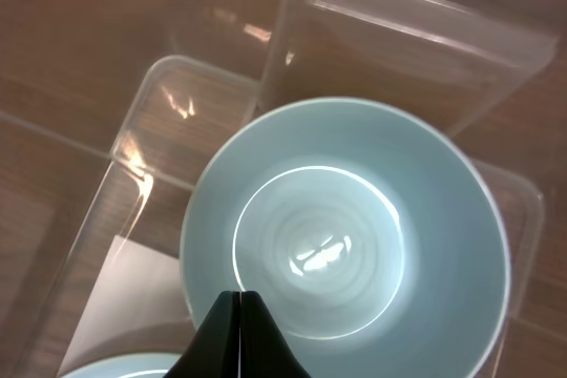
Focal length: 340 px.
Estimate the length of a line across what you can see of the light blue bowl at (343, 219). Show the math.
Real size ≈ 13.1 cm
Edge pixels: (182, 237), (505, 237)
Apparent size = 505 - 182 = 323 px
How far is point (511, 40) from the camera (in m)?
0.212
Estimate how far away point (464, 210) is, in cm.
14.5
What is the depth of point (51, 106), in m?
0.222
